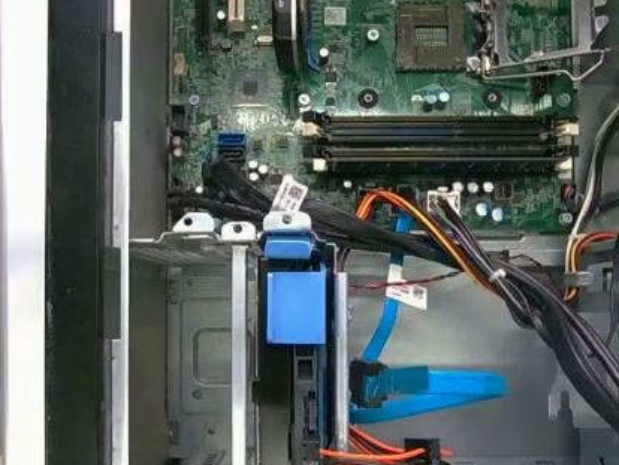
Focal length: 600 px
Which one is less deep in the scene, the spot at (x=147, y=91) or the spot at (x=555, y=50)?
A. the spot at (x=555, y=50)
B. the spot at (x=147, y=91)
B.
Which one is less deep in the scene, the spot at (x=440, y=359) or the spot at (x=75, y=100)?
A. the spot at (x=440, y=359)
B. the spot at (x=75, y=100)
B.
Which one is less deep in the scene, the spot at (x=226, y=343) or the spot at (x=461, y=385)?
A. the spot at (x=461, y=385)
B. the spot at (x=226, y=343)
A.
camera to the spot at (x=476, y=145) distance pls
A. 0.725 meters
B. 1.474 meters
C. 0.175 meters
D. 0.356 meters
D.
